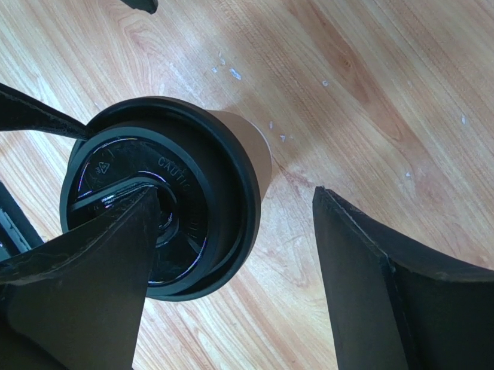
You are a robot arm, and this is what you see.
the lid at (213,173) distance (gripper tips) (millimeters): 14
